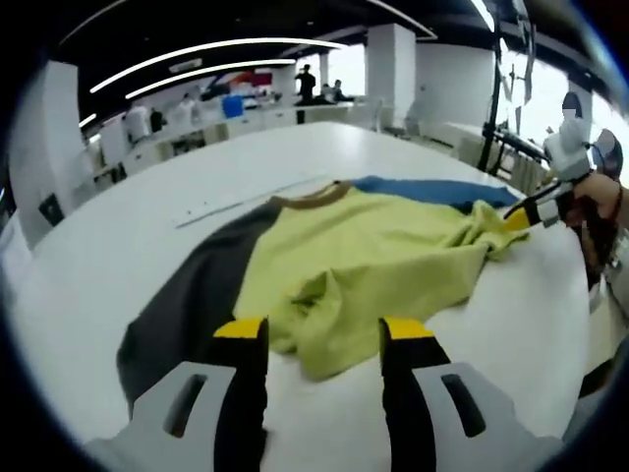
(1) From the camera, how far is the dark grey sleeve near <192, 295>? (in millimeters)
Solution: 167
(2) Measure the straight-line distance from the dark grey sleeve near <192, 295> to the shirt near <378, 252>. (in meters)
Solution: 0.197
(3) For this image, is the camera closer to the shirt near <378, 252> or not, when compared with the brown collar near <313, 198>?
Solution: Yes.
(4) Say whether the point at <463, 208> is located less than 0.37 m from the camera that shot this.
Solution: Yes.
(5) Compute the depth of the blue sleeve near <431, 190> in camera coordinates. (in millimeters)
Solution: 339
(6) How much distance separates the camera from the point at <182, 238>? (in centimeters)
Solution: 24.9
